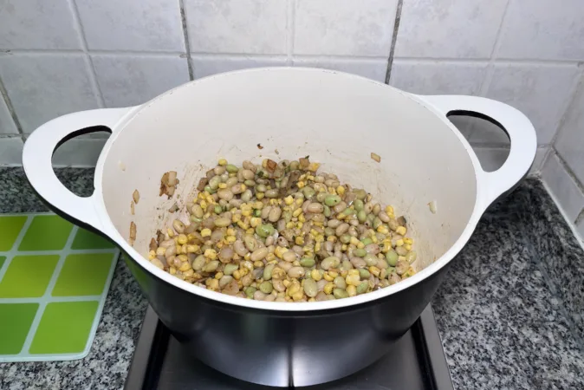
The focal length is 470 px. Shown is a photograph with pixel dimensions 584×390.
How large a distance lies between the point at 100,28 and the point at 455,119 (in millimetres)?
561

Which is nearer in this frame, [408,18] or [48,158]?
[48,158]

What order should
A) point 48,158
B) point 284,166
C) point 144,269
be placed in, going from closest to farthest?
1. point 144,269
2. point 48,158
3. point 284,166

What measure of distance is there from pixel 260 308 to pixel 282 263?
0.28 m

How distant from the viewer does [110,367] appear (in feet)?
2.13

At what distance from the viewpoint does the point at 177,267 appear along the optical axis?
0.67 metres

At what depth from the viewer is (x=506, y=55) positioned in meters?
0.69

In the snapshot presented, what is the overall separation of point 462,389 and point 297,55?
1.72 feet

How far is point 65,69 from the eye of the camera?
0.71 metres

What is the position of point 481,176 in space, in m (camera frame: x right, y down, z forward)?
(0.21, -0.02, 0.51)

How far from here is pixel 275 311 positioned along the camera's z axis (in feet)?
1.24

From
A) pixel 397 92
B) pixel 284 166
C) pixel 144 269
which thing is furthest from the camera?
pixel 284 166

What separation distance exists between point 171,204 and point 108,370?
0.25 m

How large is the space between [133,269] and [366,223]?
0.40 metres

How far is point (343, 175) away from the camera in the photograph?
782 millimetres

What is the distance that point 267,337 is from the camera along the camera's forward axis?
1.41 ft

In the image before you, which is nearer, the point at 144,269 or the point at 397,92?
the point at 144,269

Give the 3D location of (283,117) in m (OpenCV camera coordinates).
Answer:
(-0.01, -0.12, 0.72)

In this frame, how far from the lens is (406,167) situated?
0.68 m

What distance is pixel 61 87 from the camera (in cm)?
73

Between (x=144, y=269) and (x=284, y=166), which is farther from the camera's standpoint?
(x=284, y=166)

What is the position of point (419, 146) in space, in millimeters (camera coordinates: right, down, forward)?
(173, -65, 634)
